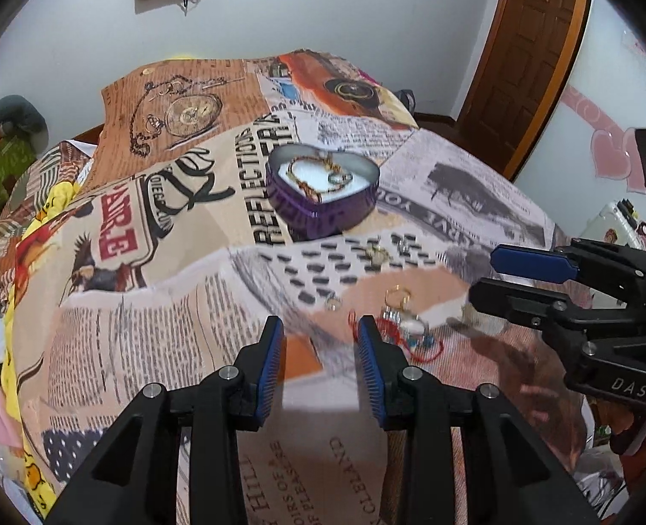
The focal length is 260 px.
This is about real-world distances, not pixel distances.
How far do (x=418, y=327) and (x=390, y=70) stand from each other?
1854 mm

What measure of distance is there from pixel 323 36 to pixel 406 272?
1.542 metres

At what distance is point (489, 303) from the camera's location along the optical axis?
0.110m

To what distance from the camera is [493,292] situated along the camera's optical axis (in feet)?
0.354

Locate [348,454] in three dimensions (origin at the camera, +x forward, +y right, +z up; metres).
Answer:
(0.095, 0.012, -0.087)

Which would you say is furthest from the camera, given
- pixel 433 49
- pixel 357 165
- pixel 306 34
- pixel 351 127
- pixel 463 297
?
pixel 433 49

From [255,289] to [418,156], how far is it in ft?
0.892

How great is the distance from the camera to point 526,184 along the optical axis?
927 millimetres

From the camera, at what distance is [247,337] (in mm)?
136

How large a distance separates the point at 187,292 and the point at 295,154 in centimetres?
15.7

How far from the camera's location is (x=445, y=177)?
0.280 metres

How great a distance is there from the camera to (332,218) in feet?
0.626

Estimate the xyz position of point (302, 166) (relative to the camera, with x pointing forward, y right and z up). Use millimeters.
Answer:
(225, -19, 86)

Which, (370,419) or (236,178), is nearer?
(370,419)

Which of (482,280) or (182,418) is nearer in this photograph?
(182,418)

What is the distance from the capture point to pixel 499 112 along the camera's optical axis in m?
1.376

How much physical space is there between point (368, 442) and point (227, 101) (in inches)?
23.01

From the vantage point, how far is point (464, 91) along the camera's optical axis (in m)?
1.597

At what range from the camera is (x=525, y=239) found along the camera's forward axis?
0.217m

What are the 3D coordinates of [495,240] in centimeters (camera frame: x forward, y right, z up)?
(21.8, 17.1, 2.1)

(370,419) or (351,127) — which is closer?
(370,419)

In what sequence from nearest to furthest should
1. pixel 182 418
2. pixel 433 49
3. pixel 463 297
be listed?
pixel 182 418 → pixel 463 297 → pixel 433 49

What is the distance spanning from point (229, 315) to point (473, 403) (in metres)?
0.132
